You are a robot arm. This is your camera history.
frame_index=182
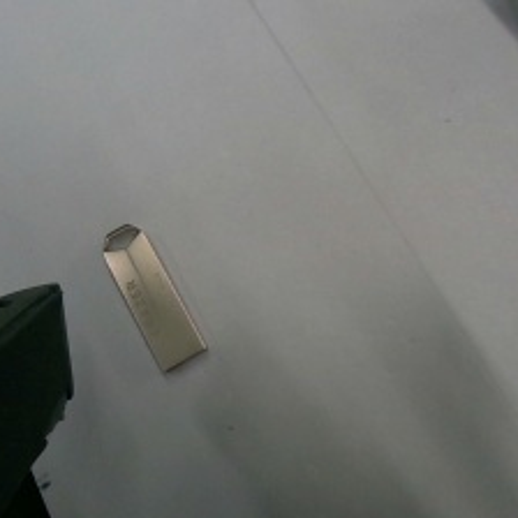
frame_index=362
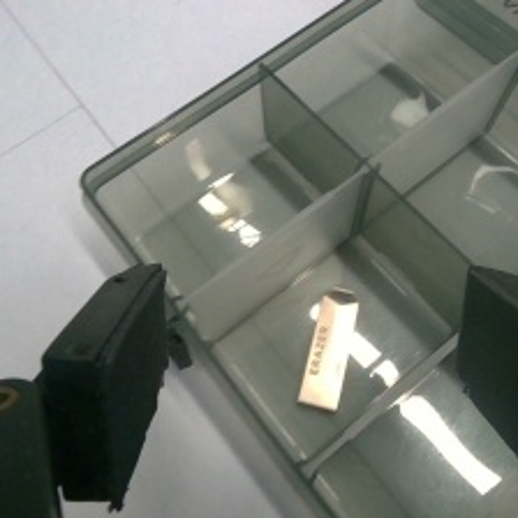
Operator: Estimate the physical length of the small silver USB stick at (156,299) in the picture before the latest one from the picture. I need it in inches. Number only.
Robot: 1.5
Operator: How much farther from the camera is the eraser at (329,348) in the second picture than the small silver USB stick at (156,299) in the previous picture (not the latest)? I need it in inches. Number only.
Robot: 0.9
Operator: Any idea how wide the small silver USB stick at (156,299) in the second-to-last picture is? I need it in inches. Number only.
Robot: 0.5
